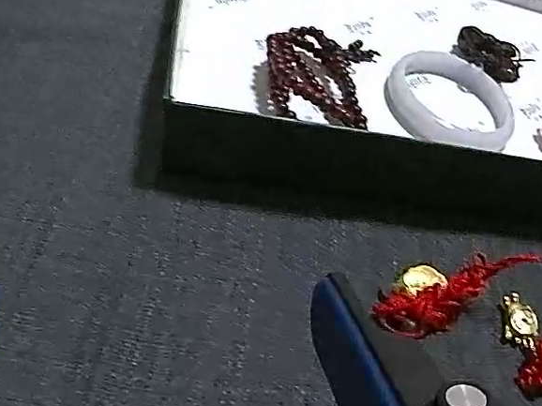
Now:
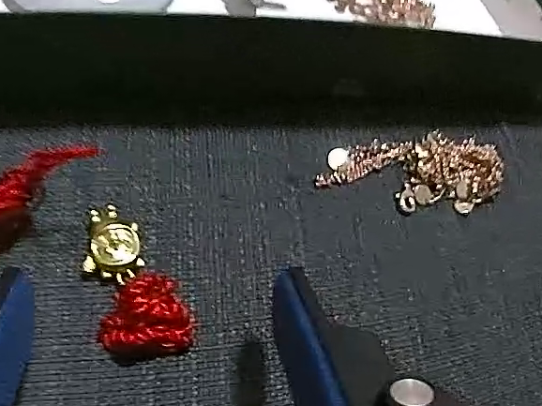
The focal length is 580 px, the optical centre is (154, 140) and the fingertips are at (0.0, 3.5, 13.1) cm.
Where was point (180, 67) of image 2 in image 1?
[529, 197]
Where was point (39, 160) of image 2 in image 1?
[499, 262]
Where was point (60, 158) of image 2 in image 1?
[511, 261]
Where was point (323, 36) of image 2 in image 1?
out of view
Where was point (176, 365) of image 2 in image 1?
out of view
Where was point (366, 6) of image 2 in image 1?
out of view
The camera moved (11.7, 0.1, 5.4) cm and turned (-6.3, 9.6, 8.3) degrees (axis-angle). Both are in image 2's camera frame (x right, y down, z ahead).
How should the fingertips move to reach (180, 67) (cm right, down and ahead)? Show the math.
In image 1: (529, 197)
Lens distortion: too large to triangulate
Estimated depth ≈ 16.6 cm
Right of the camera = (x - centre x) × depth / focal length = (180 - 154) × 16.6 / 580 = 0.7 cm
Down from the camera = (y - centre y) × depth / focal length = (67 - 140) × 16.6 / 580 = -2.1 cm
From the fingertips = (right, down, depth) - fingertips = (0.7, -2.1, 16.6) - (0.0, 3.5, 13.1) = (0.7, -5.6, 3.5) cm
Would the fingertips close on that exact spot? no
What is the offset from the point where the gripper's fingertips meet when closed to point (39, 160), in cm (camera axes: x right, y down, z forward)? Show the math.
In image 1: (499, 262)
Lens distortion: too large to triangulate
Estimated depth ≈ 13.5 cm
Right of the camera = (x - centre x) × depth / focal length = (39 - 154) × 13.5 / 580 = -2.7 cm
Down from the camera = (y - centre y) × depth / focal length = (160 - 140) × 13.5 / 580 = 0.5 cm
From the fingertips = (right, down, depth) - fingertips = (-2.7, 0.5, 13.5) - (0.0, 3.5, 13.1) = (-2.7, -3.0, 0.4) cm
Would the fingertips close on that exact spot? no
